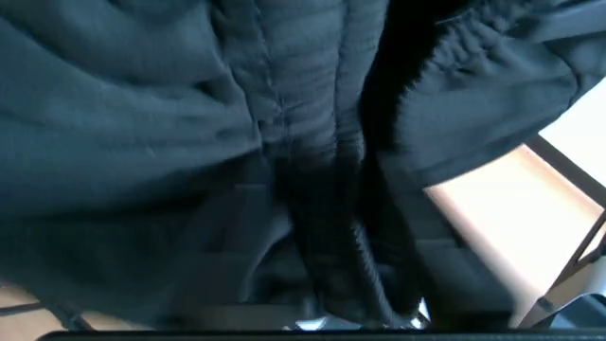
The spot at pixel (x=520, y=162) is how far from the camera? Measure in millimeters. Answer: 1379mm.
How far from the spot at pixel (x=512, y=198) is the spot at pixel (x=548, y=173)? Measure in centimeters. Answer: 23.9cm.
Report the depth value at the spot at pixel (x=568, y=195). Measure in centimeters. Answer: 135.3cm.
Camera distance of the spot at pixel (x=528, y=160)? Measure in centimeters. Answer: 138.8cm.
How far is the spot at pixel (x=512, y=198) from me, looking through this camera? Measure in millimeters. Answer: 1319mm.
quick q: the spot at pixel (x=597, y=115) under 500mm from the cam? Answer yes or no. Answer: No.
